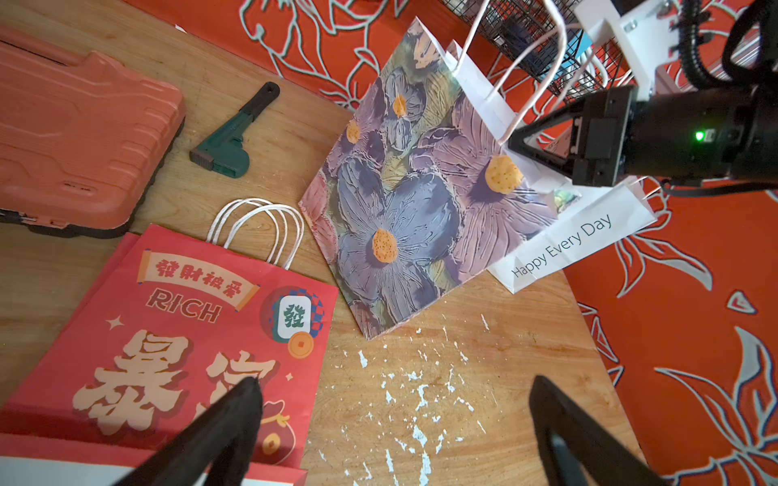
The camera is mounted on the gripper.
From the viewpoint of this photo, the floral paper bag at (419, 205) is 10.4 inches away.
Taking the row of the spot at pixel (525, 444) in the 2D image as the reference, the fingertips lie above it.
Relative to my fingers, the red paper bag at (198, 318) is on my left.
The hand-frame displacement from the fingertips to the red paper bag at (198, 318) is 7.6 inches left, 4.0 inches down and 5.6 inches forward.
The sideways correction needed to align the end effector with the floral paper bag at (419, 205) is 1.0 inches right.
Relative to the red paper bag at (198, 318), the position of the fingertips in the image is lower.
